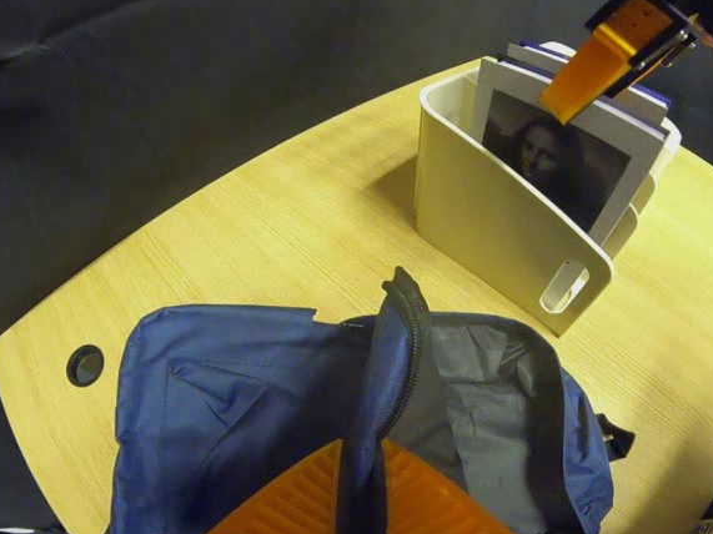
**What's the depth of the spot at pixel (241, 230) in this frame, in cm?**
Estimated at 48 centimetres.

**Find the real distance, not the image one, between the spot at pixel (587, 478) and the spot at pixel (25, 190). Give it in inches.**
I'd say 24 inches.

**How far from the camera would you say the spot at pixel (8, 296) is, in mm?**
Approximately 341 millimetres.

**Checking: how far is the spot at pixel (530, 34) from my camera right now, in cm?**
81 centimetres.

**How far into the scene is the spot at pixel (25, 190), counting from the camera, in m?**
Approximately 0.28 metres.

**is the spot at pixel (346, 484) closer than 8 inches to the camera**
yes

